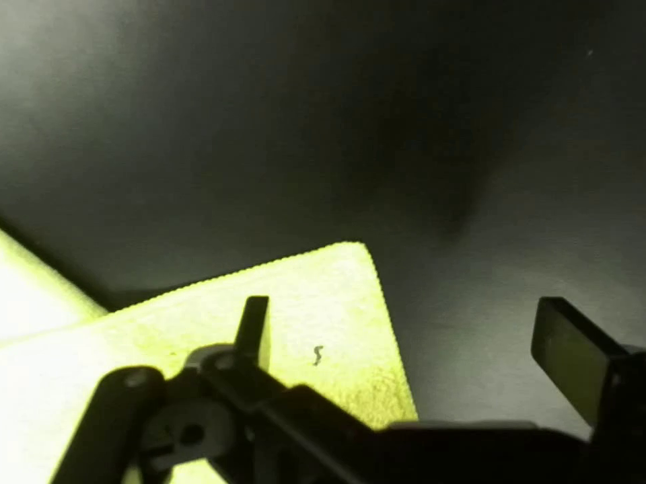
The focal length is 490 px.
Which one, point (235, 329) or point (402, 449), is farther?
point (235, 329)

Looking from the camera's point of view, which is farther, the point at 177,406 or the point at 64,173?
the point at 64,173

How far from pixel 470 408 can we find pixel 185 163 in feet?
0.548

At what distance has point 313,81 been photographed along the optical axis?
7.59 inches

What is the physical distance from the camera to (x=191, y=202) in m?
0.208

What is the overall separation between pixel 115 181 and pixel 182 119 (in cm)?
4.0

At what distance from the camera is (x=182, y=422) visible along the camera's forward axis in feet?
0.362

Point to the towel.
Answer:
[342, 302]

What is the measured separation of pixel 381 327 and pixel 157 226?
0.347ft

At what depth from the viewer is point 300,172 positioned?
0.202 meters

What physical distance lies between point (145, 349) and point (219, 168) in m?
0.083

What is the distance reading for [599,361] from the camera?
0.128 m

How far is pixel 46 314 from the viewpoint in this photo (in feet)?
0.682

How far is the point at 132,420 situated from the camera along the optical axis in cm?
9.4

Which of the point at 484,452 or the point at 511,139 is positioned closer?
the point at 484,452

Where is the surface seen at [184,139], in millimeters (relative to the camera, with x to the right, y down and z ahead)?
(-57, -42, 201)

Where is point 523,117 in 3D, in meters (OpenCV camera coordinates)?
(0.077, -0.048, 0.192)

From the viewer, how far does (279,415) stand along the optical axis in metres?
0.089
